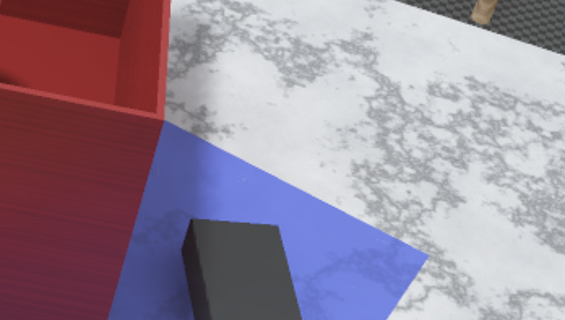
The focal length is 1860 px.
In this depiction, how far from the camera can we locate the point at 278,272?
107.9 cm

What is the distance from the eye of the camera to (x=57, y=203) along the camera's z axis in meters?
0.959

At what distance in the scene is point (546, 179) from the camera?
1264mm

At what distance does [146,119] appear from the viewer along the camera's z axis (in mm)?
925

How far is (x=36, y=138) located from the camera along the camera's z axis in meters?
0.931
